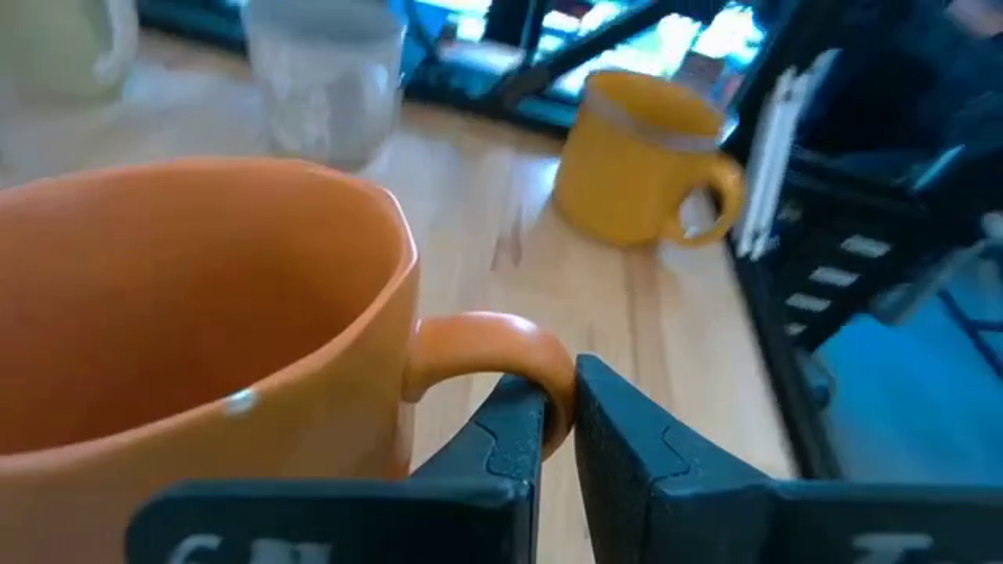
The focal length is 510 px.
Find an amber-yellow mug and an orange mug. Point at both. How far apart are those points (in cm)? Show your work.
Amber-yellow mug: pixel (643, 157), depth ≈ 33.5 cm
Orange mug: pixel (221, 353), depth ≈ 13.2 cm
Difference across the image ≈ 19.5 cm
Depth difference = 33.5 - 13.2 = 20.3 cm
Total distance = √(difference across the image² + depth difference²) = √(19.5² + 20.3²) = 28.1 cm
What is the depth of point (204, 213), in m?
0.117
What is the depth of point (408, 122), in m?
0.451
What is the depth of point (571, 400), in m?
0.092
